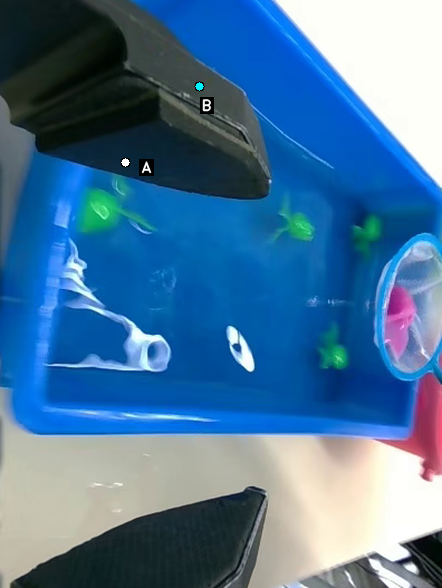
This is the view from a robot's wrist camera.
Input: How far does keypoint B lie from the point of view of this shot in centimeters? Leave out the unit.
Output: 6.4
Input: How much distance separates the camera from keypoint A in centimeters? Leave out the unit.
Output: 7.4
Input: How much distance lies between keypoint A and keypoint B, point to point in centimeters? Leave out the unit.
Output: 1.8
